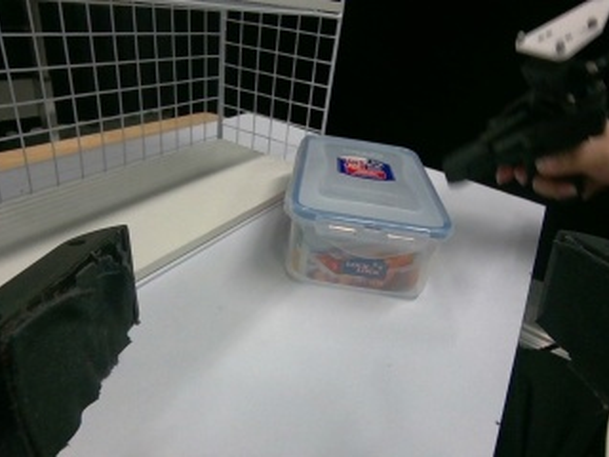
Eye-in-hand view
If I drew a straight line from pixel (18, 197) to the red-and-blue label near (366, 170), how long would it be (inches)? Format: JSON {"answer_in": 12.4}
Give me the direct distance from pixel (512, 261) to pixel (31, 193). (in inches) Format: JSON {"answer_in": 18.1}
At what distance from the camera does the red-and-blue label near (366, 170) appear (inches)? Format: JSON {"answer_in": 14.8}
Depth of pixel (18, 197) from the viewer (inches)? Format: JSON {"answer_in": 14.5}
What's the range from the camera to pixel (42, 170) (inches)? Format: JSON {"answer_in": 16.5}
Who's farther from the camera here, pixel (33, 221) or pixel (512, 261)? Format: JSON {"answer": "pixel (512, 261)"}
Report the depth difference of pixel (324, 179) with respect to pixel (484, 417). (in inches) Format: JSON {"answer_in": 4.1}
Distance of pixel (484, 417) relative to pixel (42, 170) (inches)? Format: JSON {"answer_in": 17.7}
